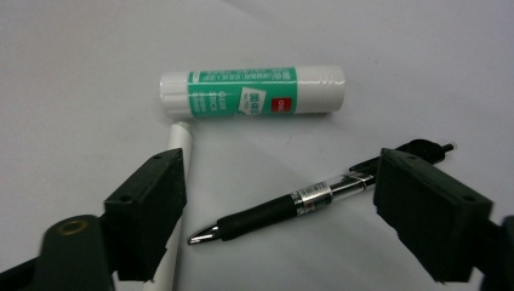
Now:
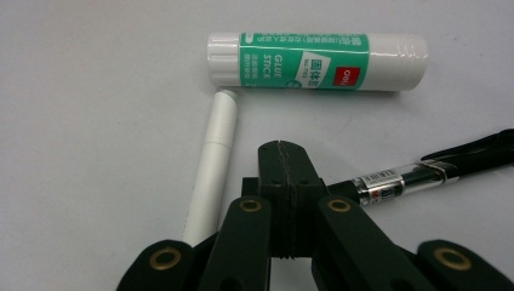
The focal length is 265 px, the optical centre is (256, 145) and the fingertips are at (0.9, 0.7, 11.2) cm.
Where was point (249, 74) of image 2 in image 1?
[198, 108]
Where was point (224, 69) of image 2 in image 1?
[176, 106]
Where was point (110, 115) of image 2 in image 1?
[78, 150]
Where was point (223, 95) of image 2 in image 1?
[178, 126]
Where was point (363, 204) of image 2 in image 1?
[298, 213]
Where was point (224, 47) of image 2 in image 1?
[175, 87]
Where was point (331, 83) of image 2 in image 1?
[270, 110]
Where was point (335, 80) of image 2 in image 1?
[272, 108]
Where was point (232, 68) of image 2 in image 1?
[183, 105]
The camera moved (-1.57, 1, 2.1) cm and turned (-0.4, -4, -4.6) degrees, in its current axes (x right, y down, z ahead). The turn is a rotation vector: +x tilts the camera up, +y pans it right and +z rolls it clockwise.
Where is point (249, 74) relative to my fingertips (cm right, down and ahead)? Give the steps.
Match in image 1: (198, 108)
Lens distortion: small
With the camera's turn undone = (198, 108) rotated by (0.4, 4, 4.6) degrees = (220, 103)
Shift in x = 220 − 249 = -29 px
Pixels from centre = 220 − 256 = -36 px
Depth = (focal length × move right − pixels from centre × move ahead) ÷ shift = (265 × (-1.57) − (-36) × 2.1) ÷ (-29) = (-416.05 − (-75.6)) ÷ (-29) = -340.45 ÷ (-29) = 11.7 cm
Right of the camera = (x − centre x) × depth ÷ focal length = (249 − 256) × 11.7 ÷ 265 = -0.3 cm
Down from the camera = (y − centre y) × depth ÷ focal length = (74 − 145) × 11.7 ÷ 265 = -3.1 cm
From the fingertips = (right, down, depth) − fingertips = (-0.3, -3.1, 11.7) − (0.9, 0.7, 11.2) = (-1.2, -3.8, 0.5) cm
Between the fingers? no
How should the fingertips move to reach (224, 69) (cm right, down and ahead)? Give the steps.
Match in image 1: (176, 106)
Lens distortion: small
With the camera's turn undone = (176, 106) rotated by (0.4, 4, 4.6) degrees = (199, 99)
Shift in y = 99 − 69 = 30 px
Pixels from centre = 99 − 145 = -46 px
Depth = (focal length × move down − pixels from centre × move ahead) ÷ shift = (265 × 1 − (-46) × 2.1) ÷ 30 = (265 − (-96.6)) ÷ 30 = 361.6 ÷ 30 = 12.1 cm
Right of the camera = (x − centre x) × depth ÷ focal length = (224 − 256) × 12.1 ÷ 265 = -1.5 cm
Down from the camera = (y − centre y) × depth ÷ focal length = (69 − 145) × 12.1 ÷ 265 = -3.5 cm
From the fingertips = (right, down, depth) − fingertips = (-1.5, -3.5, 12.1) − (0.9, 0.7, 11.2) = (-2.4, -4.2, 0.9) cm
Between the fingers? no
